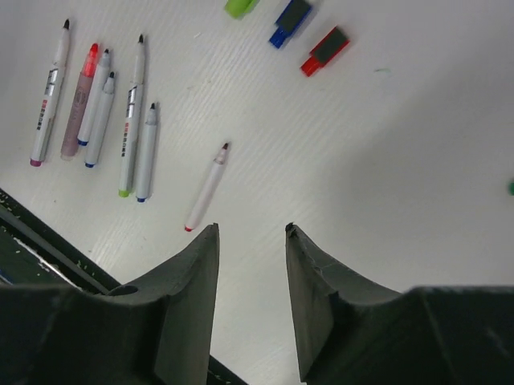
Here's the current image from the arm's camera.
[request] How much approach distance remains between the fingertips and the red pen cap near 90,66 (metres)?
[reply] about 0.149 metres
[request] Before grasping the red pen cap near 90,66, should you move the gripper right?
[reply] nope
